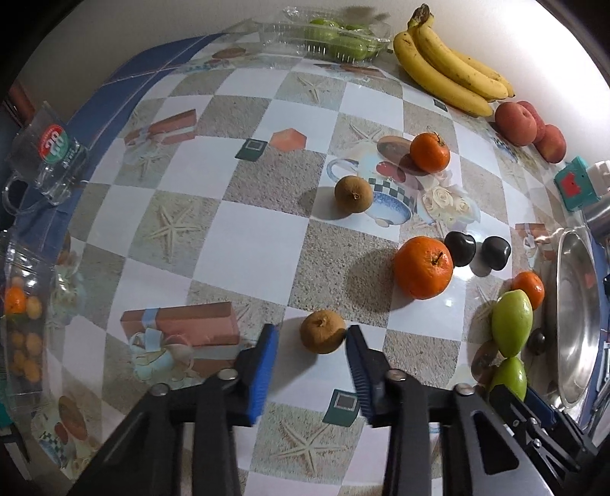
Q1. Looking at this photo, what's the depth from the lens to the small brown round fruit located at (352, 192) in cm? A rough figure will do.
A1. 14

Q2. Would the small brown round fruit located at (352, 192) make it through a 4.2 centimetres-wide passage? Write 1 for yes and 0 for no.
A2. 1

